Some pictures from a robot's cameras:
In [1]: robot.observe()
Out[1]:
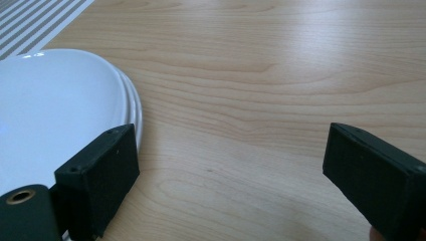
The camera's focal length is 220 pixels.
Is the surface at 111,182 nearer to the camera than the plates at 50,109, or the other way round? the surface at 111,182
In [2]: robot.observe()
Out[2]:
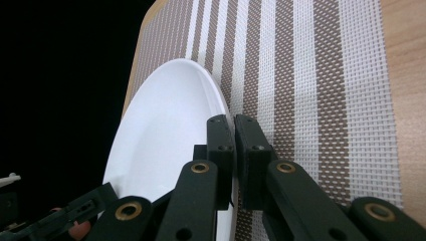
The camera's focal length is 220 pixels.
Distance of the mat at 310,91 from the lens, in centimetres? 10.1 cm
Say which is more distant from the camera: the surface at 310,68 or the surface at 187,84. the surface at 187,84
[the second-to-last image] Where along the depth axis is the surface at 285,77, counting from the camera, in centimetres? 18.6 cm
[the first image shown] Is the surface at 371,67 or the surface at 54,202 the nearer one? the surface at 54,202
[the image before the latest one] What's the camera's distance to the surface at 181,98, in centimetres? 18.8 cm
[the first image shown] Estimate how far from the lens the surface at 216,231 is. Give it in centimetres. 12.6 cm
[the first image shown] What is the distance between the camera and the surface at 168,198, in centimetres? 14.1 cm
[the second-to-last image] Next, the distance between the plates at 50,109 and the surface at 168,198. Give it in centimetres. 13.3 cm
